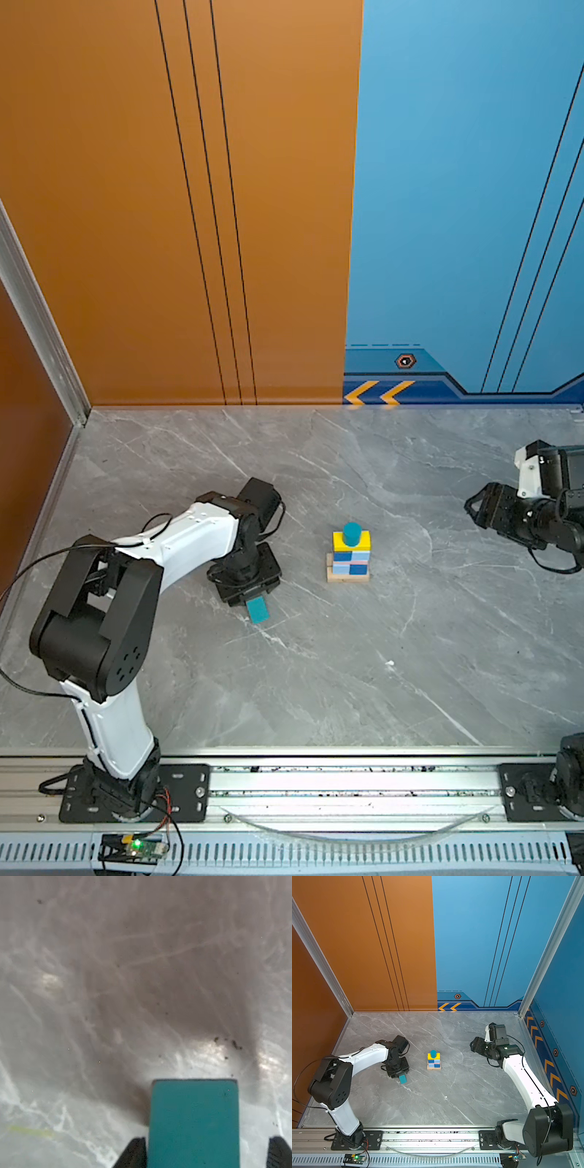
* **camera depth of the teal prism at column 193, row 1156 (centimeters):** 8.7
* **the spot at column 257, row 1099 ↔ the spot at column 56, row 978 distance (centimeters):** 7.7
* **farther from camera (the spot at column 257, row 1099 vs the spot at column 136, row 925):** spot at column 257, row 1099
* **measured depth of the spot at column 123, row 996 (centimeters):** 8.6
